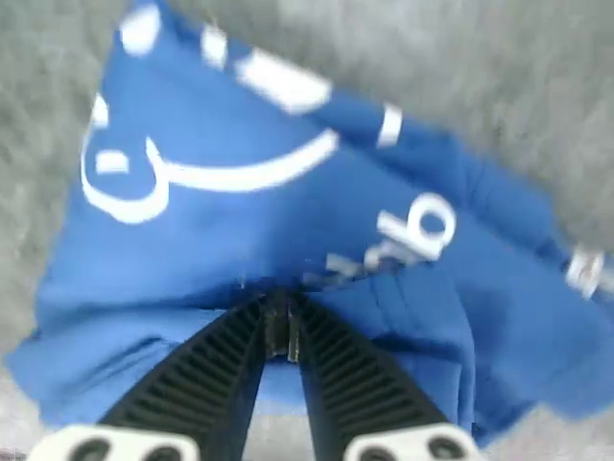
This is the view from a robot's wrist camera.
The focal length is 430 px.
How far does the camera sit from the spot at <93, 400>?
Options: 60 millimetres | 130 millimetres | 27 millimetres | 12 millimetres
130 millimetres
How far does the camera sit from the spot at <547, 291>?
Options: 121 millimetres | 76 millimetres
121 millimetres
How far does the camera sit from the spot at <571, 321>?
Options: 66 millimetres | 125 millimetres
125 millimetres
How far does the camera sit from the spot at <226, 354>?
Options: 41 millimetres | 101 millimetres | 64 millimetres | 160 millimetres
101 millimetres
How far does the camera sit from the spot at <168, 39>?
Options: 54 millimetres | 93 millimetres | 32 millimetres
93 millimetres
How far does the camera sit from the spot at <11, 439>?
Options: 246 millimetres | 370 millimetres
246 millimetres
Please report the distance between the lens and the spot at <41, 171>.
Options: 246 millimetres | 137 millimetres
137 millimetres
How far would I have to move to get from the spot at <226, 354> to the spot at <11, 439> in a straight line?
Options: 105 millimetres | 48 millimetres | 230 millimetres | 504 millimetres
230 millimetres
